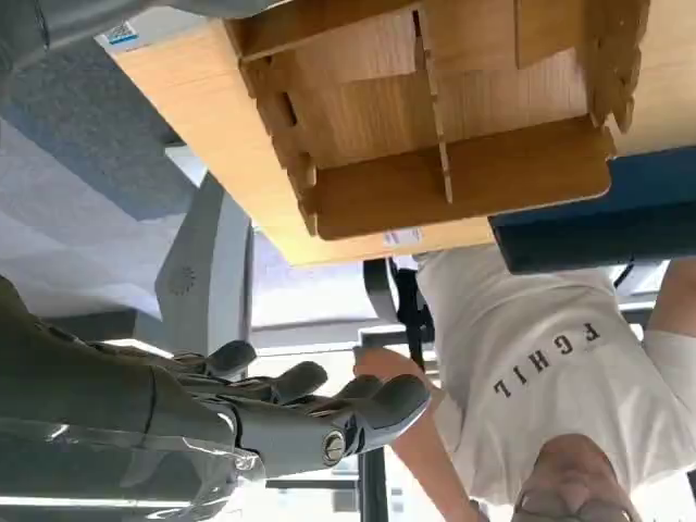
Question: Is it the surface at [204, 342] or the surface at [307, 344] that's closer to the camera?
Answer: the surface at [204, 342]

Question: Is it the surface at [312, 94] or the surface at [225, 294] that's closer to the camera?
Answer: the surface at [312, 94]

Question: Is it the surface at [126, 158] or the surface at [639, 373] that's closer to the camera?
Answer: the surface at [639, 373]

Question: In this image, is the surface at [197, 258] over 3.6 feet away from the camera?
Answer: yes

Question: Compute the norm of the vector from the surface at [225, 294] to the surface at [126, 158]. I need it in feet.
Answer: around 2.1 feet

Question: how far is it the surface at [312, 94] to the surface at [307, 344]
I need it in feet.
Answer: around 10.9 feet

